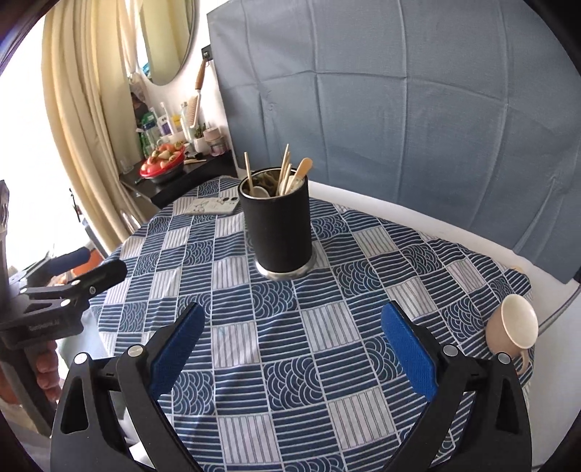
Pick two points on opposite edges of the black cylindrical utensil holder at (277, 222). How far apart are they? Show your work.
True span ≈ 9.8 cm
Opposite edges: (247, 230), (309, 224)
Span in the image = √((309 − 247)² + (230 − 224)²) = 62 px
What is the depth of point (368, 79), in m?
0.35
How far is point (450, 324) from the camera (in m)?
0.28
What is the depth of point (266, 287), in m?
0.39
